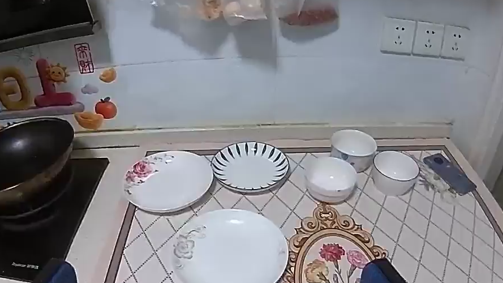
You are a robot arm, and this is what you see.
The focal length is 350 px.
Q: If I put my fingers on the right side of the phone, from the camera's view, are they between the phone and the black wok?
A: no
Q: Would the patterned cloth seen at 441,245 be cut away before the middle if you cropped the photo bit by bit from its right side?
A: yes
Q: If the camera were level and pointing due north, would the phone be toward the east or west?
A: east
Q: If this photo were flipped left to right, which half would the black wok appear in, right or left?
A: right
